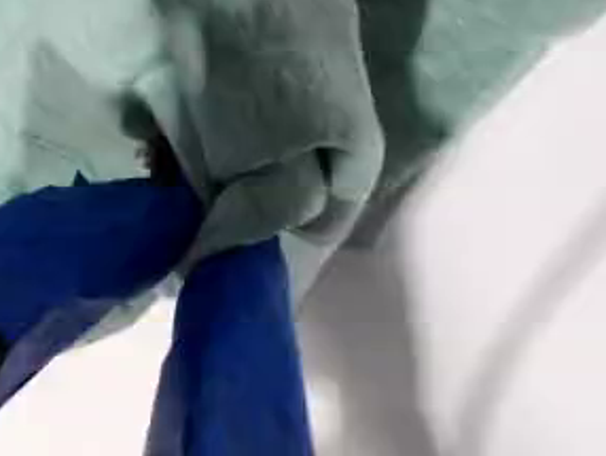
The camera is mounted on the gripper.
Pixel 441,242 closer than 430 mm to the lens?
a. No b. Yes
b. Yes
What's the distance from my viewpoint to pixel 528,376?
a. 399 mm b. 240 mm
b. 240 mm
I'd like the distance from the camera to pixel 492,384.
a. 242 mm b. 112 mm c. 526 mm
a. 242 mm
